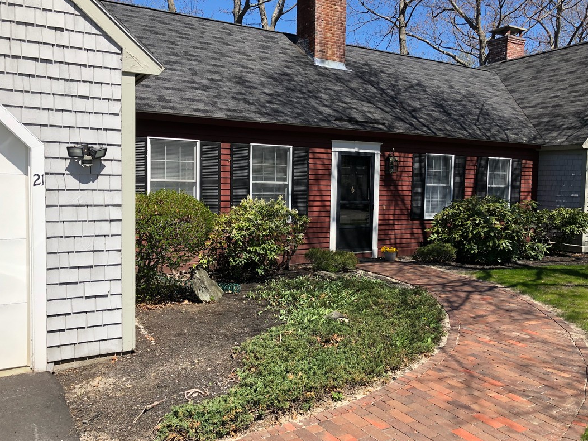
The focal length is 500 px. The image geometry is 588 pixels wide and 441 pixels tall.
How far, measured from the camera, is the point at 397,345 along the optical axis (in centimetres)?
532

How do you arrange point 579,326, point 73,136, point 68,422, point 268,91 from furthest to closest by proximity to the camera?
point 268,91
point 579,326
point 73,136
point 68,422

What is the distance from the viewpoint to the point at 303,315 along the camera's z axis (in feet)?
20.9

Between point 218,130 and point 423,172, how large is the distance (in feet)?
17.3

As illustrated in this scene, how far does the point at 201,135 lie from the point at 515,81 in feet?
39.4

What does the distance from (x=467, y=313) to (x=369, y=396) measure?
3136 mm

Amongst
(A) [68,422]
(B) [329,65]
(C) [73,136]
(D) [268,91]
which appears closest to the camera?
(A) [68,422]

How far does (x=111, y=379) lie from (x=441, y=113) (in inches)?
418

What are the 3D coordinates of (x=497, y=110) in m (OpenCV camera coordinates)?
(5.92, -3.19, 14.28)

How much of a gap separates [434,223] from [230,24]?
699 centimetres

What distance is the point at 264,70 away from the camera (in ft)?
36.4

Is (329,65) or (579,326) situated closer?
(579,326)

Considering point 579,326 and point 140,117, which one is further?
point 140,117

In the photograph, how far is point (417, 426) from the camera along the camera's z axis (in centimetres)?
382

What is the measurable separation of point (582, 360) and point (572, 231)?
818cm

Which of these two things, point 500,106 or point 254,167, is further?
point 500,106

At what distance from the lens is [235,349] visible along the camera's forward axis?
5192 millimetres

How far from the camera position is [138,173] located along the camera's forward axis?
8563 mm

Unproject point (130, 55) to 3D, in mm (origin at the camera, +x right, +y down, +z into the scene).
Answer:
(-1651, -1667, 5023)

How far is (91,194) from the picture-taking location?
4.89 m

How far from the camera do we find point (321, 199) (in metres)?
10.6

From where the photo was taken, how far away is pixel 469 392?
4.44 m

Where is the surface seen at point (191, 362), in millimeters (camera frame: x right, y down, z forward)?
(-1014, 1411, 4945)
